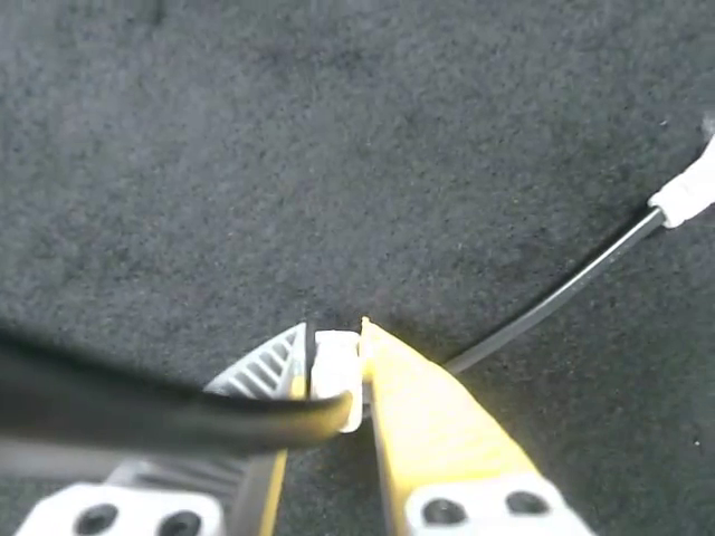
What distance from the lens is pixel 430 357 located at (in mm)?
135

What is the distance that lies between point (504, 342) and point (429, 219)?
0.129ft

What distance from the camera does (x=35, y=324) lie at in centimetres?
13.1

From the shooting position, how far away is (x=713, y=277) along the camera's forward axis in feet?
0.431

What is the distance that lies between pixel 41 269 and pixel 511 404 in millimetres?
128

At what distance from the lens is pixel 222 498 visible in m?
0.078

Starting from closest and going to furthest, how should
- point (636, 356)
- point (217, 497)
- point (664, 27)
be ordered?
point (217, 497) → point (664, 27) → point (636, 356)

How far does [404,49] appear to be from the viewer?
0.378 ft

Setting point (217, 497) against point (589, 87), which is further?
point (589, 87)

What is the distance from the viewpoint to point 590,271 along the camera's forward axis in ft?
0.427

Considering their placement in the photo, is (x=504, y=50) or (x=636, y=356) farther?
(x=636, y=356)

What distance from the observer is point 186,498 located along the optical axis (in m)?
0.074

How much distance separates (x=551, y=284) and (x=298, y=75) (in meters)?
0.081

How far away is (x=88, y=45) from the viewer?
0.114 meters

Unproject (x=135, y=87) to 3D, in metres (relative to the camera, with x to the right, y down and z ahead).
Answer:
(-0.048, -0.040, 0.117)

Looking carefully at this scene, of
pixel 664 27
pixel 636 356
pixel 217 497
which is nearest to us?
pixel 217 497

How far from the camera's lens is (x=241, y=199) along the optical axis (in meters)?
0.124

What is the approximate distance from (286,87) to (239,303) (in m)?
0.054

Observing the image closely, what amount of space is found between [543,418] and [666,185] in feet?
0.224

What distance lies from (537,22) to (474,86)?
0.019m

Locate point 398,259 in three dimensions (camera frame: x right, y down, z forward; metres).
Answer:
(0.014, -0.001, 0.128)

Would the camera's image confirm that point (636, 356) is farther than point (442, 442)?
Yes

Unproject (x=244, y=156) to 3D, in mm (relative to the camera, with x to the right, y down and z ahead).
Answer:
(-24, -25, 121)
